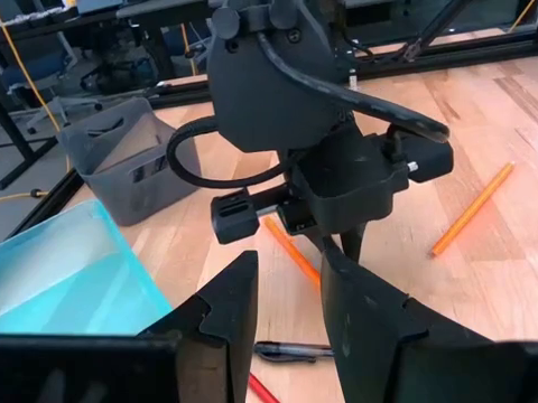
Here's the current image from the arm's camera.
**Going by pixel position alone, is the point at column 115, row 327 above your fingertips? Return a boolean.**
False

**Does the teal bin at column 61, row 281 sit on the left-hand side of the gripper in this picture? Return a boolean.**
True

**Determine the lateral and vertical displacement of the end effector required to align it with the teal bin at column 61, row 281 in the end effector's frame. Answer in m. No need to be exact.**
Left 0.22 m; down 0.15 m

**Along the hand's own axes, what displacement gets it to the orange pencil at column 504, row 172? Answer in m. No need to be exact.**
Right 0.25 m; down 0.04 m; forward 0.27 m

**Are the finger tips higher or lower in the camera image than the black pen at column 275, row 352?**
Higher

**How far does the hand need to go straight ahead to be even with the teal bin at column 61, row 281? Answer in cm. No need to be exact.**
24 cm

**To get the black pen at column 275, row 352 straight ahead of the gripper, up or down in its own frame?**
Down

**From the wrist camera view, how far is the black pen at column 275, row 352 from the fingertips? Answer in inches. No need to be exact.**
7 in

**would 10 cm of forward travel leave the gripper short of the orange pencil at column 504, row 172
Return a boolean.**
True

